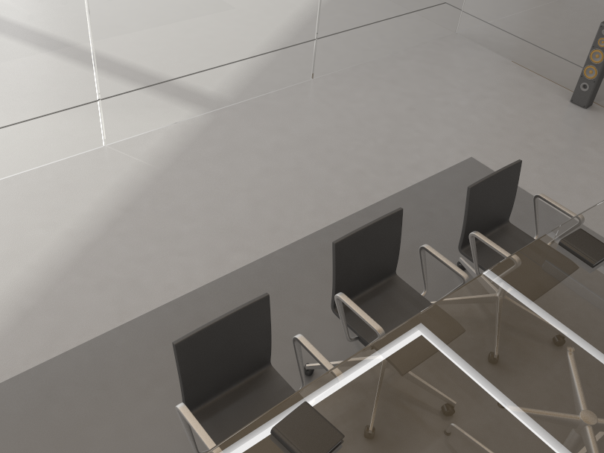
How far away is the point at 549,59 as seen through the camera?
582 centimetres

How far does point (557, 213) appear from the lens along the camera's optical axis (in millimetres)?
4410

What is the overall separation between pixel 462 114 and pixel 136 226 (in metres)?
2.80

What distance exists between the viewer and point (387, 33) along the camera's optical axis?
5.84 metres

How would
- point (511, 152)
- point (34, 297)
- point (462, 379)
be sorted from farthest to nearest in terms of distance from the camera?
point (511, 152) → point (34, 297) → point (462, 379)

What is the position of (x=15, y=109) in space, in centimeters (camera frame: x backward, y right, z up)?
(-398, -174, 71)

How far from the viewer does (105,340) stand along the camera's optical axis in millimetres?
3296

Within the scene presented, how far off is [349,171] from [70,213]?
186cm

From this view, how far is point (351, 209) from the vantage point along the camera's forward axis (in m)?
4.26

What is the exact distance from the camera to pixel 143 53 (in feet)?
14.2

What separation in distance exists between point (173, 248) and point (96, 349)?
80 centimetres

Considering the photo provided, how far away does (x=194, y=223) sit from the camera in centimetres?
403

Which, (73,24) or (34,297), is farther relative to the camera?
(73,24)

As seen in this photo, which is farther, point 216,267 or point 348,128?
point 348,128

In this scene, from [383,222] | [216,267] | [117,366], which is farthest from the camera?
[216,267]

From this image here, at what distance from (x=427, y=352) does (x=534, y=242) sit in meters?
0.90

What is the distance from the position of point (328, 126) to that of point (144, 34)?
152 cm

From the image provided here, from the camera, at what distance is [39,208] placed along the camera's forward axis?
401 centimetres

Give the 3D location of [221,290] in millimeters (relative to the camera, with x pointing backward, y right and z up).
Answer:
(-3625, -441, -349)

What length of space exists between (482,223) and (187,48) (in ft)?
7.86

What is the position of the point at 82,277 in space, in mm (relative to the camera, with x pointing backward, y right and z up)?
(-3612, -1204, -279)

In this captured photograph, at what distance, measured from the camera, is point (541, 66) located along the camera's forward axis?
5903 millimetres

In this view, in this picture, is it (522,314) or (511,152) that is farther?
(511,152)
